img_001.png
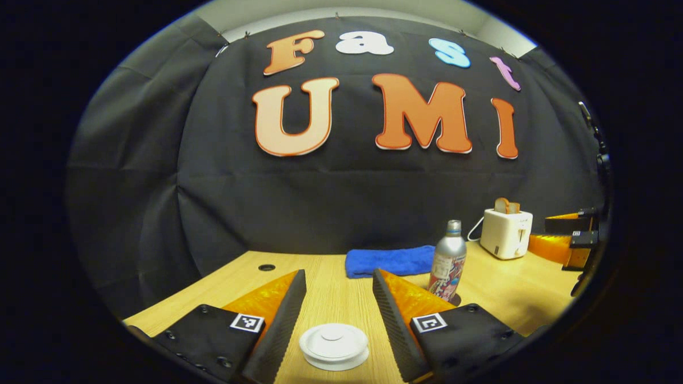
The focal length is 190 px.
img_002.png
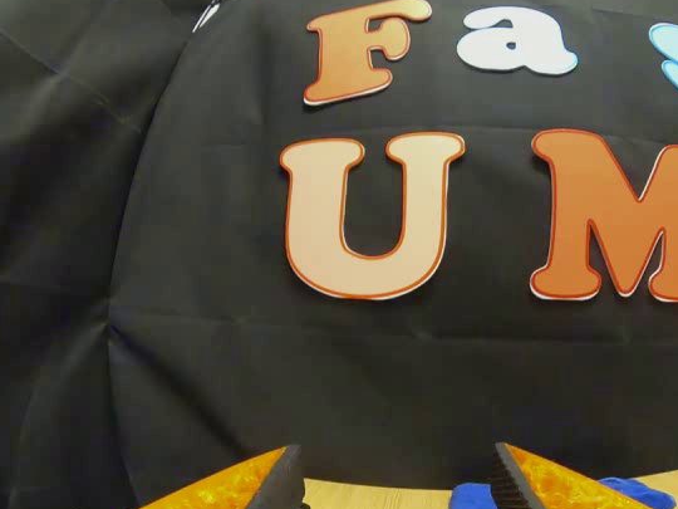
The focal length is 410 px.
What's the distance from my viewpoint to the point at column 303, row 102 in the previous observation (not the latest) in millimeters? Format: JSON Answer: {"answer_mm": 555}
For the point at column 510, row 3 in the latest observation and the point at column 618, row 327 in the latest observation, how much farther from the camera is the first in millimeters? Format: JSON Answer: {"answer_mm": 147}
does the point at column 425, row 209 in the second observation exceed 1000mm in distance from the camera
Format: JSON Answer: {"answer": false}
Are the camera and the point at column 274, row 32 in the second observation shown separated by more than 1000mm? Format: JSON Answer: {"answer": false}
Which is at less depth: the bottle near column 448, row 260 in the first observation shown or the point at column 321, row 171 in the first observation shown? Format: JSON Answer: {"answer": "bottle near column 448, row 260 in the first observation shown"}
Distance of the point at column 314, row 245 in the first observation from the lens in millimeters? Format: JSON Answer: {"answer_mm": 620}
